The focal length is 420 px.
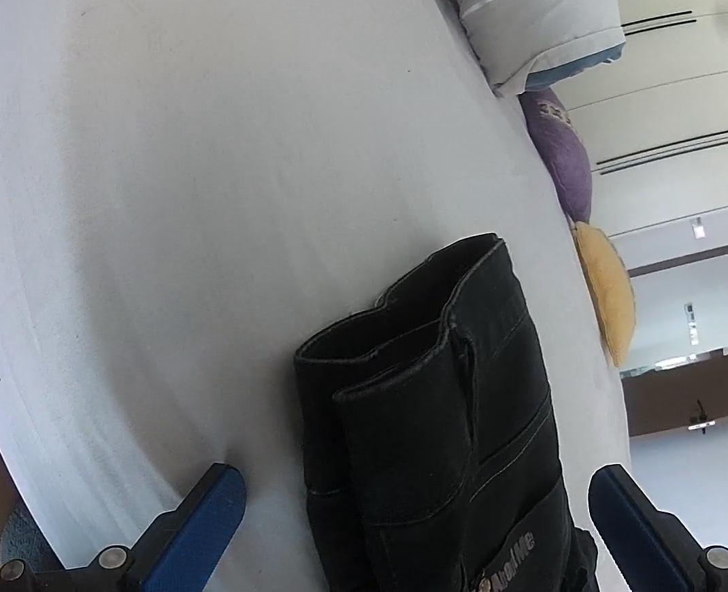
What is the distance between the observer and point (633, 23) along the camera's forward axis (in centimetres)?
185.7

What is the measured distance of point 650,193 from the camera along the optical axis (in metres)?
2.127

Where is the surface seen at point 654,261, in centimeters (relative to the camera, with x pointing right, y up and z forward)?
(237.0, 36.3, 286.4)

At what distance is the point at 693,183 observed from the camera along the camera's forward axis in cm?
195.5

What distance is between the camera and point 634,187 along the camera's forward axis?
7.127 ft

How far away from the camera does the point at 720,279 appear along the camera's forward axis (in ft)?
8.762

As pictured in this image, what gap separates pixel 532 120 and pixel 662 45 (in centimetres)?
193.2

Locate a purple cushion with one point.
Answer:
(560, 148)

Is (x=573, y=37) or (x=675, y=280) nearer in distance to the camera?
(x=573, y=37)

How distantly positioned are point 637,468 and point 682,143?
2094 millimetres

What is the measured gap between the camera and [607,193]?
2.273 m

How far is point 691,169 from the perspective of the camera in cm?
193.6

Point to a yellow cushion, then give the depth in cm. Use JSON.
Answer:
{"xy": [607, 291], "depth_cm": 98.4}

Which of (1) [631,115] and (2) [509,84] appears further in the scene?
(1) [631,115]

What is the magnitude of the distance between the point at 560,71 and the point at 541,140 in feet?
1.350

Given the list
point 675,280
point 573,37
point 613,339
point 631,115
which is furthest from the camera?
point 675,280

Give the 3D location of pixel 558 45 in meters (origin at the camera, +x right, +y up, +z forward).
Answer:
(0.312, 0.448, 0.576)

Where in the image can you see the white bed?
(192, 182)

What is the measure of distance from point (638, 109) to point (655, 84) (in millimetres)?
227

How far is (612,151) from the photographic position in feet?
7.169
